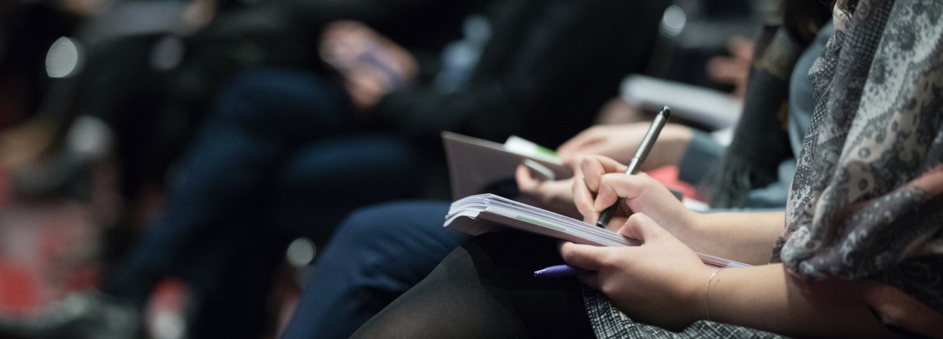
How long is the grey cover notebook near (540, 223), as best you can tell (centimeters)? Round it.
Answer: 26
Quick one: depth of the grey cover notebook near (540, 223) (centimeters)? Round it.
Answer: 78
